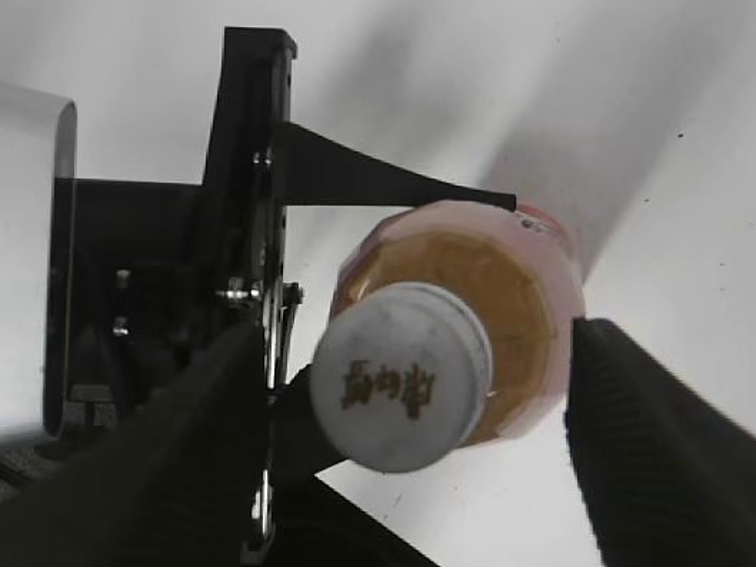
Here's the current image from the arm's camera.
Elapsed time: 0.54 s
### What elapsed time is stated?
0.54 s

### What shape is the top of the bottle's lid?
The top of the lid is round.

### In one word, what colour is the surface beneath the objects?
White

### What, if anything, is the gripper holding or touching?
The gripper's dark fingers are positioned around a bottle containing a brownish-orange substance.

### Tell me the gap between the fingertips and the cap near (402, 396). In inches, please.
0.2 inches

